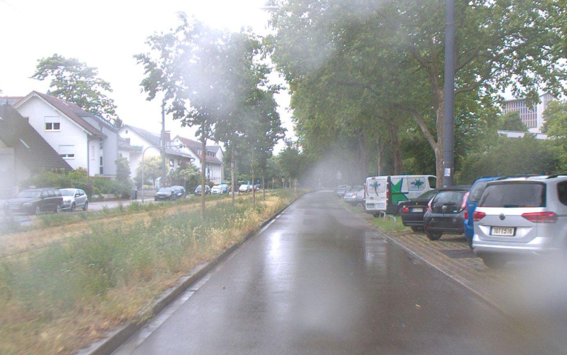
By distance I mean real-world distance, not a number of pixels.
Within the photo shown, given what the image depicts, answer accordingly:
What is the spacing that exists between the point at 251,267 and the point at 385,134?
1516 inches

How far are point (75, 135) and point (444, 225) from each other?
62489mm

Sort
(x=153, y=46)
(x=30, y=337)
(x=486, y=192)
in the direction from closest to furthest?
(x=30, y=337) < (x=486, y=192) < (x=153, y=46)

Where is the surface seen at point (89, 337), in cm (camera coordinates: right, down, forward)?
(-183, 143, 625)

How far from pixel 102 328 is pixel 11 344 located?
3.19 ft

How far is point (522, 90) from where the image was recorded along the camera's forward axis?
96.5 ft

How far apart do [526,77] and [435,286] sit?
24.4 m

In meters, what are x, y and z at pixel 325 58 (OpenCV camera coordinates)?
(1.99, -5.33, 30.52)

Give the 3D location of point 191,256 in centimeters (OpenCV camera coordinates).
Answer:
(-166, 137, 1188)

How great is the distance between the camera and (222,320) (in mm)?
7377

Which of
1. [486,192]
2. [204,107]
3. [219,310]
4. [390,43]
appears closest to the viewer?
[219,310]

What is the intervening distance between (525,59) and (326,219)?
35.6 feet

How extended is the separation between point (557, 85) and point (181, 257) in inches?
811

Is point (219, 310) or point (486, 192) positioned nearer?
point (219, 310)

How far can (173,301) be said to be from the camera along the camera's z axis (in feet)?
27.9

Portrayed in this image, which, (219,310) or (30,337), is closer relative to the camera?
(30,337)

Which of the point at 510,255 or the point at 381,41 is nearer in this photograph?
the point at 510,255

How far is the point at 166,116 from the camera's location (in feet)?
56.9

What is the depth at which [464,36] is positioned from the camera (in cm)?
3061

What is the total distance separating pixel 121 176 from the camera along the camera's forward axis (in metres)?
69.7

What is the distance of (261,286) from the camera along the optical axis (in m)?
9.92

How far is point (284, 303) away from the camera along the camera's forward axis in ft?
27.3

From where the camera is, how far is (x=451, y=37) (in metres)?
25.9
